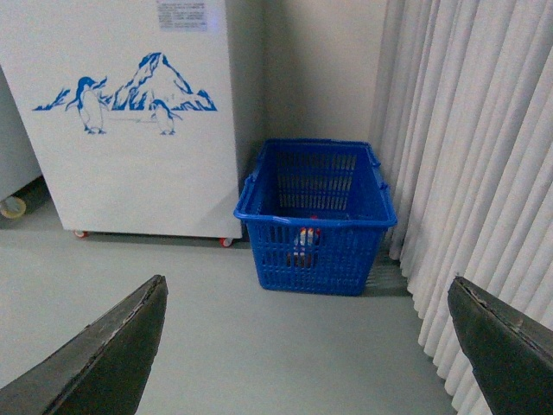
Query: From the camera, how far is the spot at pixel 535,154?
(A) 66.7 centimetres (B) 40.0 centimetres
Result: B
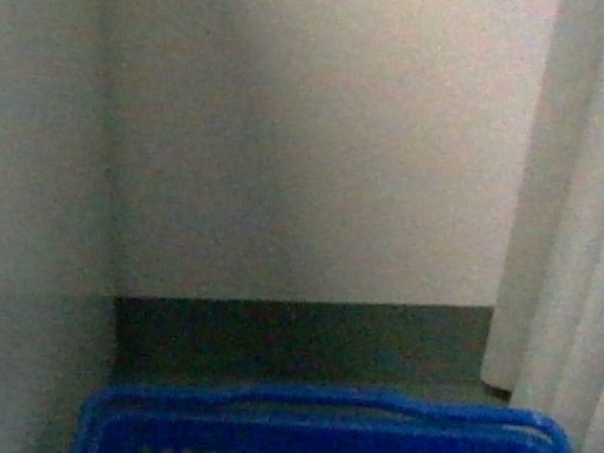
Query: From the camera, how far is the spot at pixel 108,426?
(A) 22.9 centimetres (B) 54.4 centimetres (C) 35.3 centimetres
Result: B
